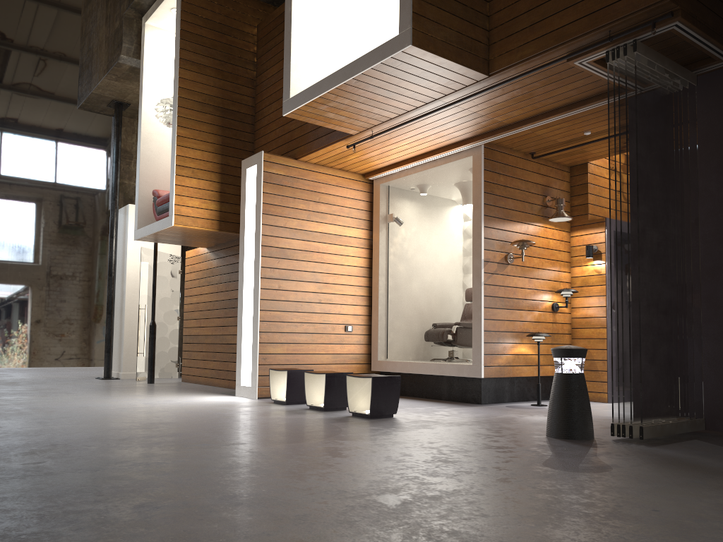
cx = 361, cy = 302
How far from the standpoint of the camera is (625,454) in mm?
4024

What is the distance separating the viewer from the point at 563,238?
8133 millimetres

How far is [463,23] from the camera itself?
537 cm

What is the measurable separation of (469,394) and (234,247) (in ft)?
13.8

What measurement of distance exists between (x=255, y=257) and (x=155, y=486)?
5.09 meters

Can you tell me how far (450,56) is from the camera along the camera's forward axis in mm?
5250

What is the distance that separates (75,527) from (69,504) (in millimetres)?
357

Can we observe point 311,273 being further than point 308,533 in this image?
Yes

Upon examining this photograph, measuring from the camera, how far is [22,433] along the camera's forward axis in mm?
4560

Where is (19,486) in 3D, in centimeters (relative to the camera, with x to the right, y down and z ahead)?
(-159, 86, 291)

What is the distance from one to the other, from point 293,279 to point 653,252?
4.50 meters

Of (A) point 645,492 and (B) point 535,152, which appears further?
(B) point 535,152

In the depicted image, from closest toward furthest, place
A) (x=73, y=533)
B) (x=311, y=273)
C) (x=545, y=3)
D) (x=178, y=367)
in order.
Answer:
(x=73, y=533)
(x=545, y=3)
(x=311, y=273)
(x=178, y=367)

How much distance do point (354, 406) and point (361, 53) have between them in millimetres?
3950

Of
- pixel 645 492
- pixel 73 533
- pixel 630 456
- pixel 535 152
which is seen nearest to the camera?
pixel 73 533

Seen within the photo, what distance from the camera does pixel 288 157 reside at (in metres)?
8.07

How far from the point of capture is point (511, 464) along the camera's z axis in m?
3.63

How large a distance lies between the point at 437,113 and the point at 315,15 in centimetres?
171

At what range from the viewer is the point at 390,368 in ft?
27.3

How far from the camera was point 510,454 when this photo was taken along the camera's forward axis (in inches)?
156

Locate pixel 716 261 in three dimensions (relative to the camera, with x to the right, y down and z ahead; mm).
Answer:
(2995, -344, 5268)

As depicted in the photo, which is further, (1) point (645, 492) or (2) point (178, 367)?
(2) point (178, 367)

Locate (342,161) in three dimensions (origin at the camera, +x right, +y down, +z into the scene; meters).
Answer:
(-0.25, -1.84, 8.15)
